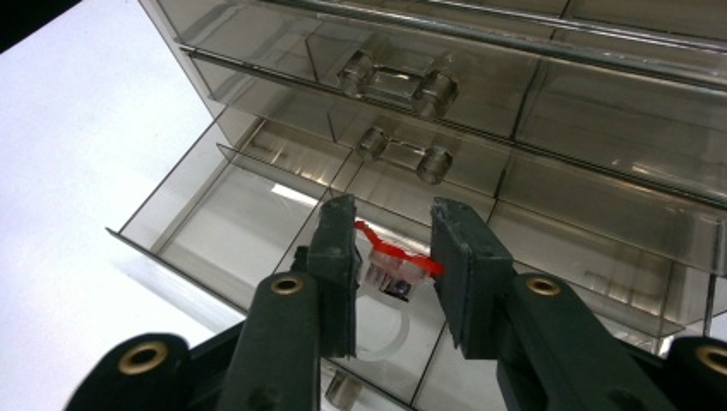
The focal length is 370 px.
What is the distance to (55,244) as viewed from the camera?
0.662ft

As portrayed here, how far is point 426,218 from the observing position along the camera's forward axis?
17.7cm

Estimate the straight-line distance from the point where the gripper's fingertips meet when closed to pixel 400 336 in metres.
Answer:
0.059

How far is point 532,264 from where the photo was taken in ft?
0.524

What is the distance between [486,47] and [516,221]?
101 mm

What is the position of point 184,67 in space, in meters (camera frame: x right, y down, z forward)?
(-0.083, -0.064, 0.173)

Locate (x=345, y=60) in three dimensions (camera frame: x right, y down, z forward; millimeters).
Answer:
(-6, -46, 119)

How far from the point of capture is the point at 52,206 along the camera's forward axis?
0.217m

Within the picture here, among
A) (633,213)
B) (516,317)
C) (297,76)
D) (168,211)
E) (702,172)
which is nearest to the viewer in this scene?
(516,317)

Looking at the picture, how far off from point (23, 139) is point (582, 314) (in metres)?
0.336

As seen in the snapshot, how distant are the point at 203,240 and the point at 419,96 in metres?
0.139

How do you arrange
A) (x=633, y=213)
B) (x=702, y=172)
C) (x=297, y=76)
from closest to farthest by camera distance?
(x=702, y=172)
(x=633, y=213)
(x=297, y=76)

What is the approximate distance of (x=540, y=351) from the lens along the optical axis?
0.057 meters

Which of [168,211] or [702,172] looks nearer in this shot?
[702,172]

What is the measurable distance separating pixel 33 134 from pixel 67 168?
5.3cm

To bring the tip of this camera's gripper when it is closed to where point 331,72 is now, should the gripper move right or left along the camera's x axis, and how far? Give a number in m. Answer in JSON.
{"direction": "left", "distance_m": 0.019}

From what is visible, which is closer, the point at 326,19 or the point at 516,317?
the point at 516,317

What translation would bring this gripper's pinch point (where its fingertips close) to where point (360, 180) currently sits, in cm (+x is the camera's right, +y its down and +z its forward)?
(-1.0, -1.9, 8.1)

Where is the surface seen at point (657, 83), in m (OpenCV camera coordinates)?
(0.061, -0.025, 0.077)

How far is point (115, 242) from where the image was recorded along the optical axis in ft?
0.648

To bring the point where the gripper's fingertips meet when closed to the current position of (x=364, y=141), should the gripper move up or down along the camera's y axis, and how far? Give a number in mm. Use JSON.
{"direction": "up", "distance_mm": 30}

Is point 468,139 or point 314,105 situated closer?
point 468,139

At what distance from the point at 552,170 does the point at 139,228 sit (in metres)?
0.175

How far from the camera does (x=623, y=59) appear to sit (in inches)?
3.04

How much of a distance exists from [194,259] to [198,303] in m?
0.024

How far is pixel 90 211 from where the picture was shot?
21.1 cm

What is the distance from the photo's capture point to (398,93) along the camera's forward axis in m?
0.116
